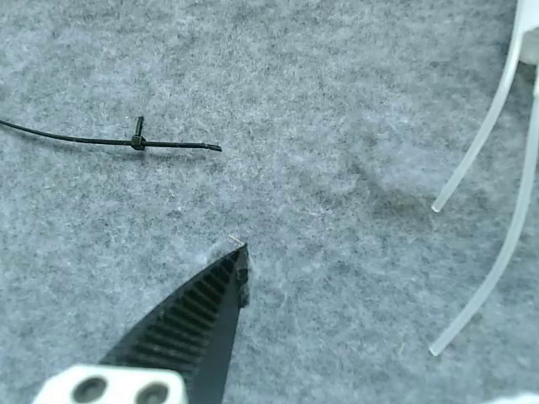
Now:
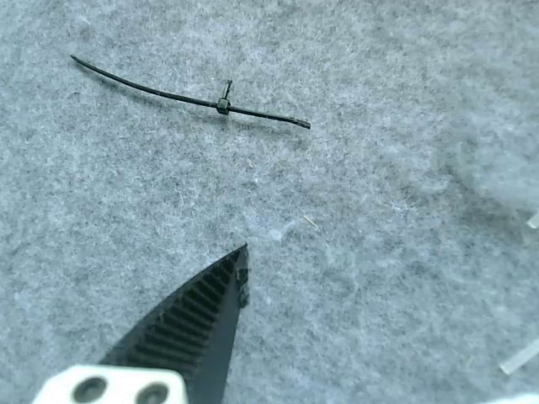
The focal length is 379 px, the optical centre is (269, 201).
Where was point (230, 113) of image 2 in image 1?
[146, 148]
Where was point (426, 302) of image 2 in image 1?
[354, 299]
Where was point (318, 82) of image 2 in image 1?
[225, 105]
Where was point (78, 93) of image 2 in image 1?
[1, 152]
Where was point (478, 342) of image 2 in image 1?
[407, 328]
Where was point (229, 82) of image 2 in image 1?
[140, 118]
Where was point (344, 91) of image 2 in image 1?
[250, 110]
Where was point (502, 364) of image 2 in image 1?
[431, 346]
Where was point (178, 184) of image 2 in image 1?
[107, 225]
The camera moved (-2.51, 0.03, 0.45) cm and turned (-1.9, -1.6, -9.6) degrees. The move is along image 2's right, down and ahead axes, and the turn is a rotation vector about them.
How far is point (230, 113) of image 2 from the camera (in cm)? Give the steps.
Match in image 1: (146, 148)
Lens distortion: small
Corrected for the turn = (146, 148) rotated by (1.9, 1.6, 9.6) degrees = (168, 117)
Parallax in x = 168 - 230 = -62 px
Pixels from centre = 168 - 269 = -101 px
Depth = (focal length · move right - pixels from centre · move ahead) / parallax = (379 · (-2.51) - (-101) · 0.45) / (-62) = (-951.29 - (-45.45)) / (-62) = -905.84 / (-62) = 14.6 cm
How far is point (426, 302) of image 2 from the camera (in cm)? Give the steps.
Match in image 1: (354, 299)
Lens distortion: small
Corrected for the turn = (354, 299) rotated by (1.9, 1.6, 9.6) degrees = (348, 300)
Parallax in x = 348 - 426 = -78 px
Pixels from centre = 348 - 269 = 79 px
Depth = (focal length · move right - pixels from centre · move ahead) / parallax = (379 · (-2.51) - 79 · 0.45) / (-78) = (-951.29 - 35.55) / (-78) = -986.84 / (-78) = 12.7 cm
